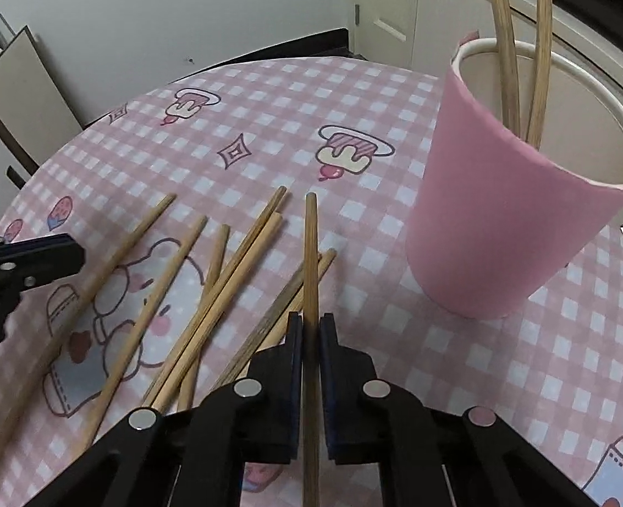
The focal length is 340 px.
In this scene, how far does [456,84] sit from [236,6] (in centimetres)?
150.0

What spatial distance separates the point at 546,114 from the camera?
0.113 metres

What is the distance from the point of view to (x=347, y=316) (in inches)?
6.48

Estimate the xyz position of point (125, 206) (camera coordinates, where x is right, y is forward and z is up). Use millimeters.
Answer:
(-130, 211, 32)

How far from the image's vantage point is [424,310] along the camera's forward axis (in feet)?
0.534

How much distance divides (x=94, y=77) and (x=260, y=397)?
1.593 meters

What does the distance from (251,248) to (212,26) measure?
56.91 inches

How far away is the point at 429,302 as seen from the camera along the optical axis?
165 mm

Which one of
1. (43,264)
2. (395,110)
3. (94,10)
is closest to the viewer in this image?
(43,264)

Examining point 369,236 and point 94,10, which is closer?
point 369,236

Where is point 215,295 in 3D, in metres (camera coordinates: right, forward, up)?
(-0.048, 0.166, -0.022)

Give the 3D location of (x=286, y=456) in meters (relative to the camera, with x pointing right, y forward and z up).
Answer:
(-0.005, 0.066, -0.045)

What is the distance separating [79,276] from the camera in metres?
0.187

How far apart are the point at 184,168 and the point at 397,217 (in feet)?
0.485

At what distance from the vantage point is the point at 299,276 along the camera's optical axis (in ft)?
0.567

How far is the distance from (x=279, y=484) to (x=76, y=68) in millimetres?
1587

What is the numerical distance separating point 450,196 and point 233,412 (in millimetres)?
96

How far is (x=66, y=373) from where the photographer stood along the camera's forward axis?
15.5 centimetres

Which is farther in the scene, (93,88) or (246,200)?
(93,88)

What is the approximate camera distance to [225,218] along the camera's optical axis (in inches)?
7.81

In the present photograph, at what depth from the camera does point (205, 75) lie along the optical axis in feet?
0.931

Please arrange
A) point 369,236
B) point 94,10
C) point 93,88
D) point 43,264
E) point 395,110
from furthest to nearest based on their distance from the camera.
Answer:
1. point 93,88
2. point 94,10
3. point 395,110
4. point 369,236
5. point 43,264

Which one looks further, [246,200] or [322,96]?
[322,96]
